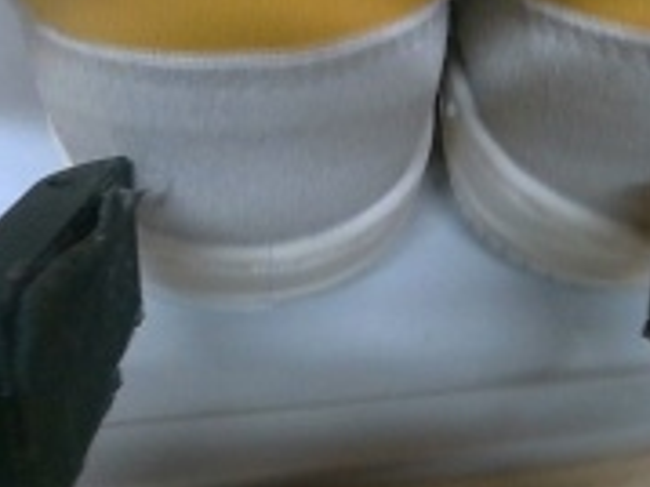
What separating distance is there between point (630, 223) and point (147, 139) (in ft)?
0.192

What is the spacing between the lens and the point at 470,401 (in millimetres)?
125

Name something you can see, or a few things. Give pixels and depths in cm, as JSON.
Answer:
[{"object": "shoes", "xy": [462, 74], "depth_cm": 10.5}]

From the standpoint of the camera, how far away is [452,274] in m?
0.135

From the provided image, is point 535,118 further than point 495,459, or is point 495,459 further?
point 495,459

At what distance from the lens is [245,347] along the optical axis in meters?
0.128

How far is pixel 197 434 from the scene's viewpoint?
12.2 cm

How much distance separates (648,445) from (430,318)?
39mm

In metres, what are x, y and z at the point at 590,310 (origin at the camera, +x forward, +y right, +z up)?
(0.133, 0.044, -0.011)

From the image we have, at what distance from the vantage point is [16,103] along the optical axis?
0.144m

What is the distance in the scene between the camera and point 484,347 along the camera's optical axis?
0.130 meters

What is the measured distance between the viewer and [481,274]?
0.442ft

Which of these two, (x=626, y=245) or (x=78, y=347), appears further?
(x=626, y=245)

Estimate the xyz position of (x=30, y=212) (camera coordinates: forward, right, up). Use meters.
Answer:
(0.079, -0.029, 0.003)

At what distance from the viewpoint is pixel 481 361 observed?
0.128 meters

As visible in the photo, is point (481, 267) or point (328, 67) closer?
point (328, 67)
